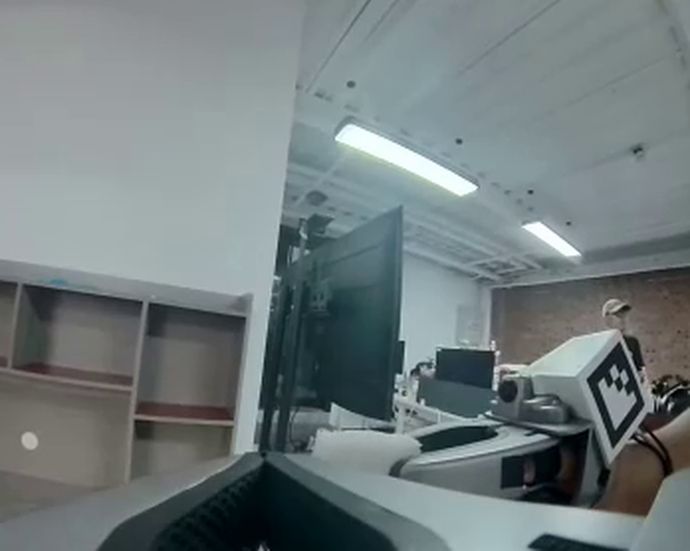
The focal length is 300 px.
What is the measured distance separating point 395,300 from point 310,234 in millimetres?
778

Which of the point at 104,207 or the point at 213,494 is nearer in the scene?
the point at 213,494

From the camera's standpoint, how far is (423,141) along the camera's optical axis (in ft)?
8.460

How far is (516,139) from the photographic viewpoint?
2352 millimetres

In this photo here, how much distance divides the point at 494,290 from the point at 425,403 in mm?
3085

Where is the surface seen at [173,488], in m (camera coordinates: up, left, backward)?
(-0.061, 0.045, -0.063)

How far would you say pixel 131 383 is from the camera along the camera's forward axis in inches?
23.11

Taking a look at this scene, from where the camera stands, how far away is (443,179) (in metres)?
2.270

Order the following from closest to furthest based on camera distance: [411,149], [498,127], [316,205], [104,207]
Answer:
[104,207] → [411,149] → [498,127] → [316,205]

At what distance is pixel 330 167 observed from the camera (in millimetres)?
2804

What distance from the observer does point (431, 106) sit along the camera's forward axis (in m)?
2.146

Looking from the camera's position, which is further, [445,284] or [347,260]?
[445,284]

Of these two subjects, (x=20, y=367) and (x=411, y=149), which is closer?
(x=20, y=367)

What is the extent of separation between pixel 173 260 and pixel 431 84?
6.727 ft

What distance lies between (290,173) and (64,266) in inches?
95.34

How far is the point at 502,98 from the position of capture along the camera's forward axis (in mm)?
1960

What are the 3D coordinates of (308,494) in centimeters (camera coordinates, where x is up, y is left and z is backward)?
(-6.2, 0.7, -7.3)

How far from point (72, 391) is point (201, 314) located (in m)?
0.438

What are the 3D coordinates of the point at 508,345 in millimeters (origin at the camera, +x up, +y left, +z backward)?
(-1037, -2576, -4567)

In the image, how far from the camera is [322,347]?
1.301 m

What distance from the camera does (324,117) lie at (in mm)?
2129

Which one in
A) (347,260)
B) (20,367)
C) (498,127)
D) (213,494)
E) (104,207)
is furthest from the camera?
(498,127)

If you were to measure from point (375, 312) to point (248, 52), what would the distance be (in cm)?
112.8
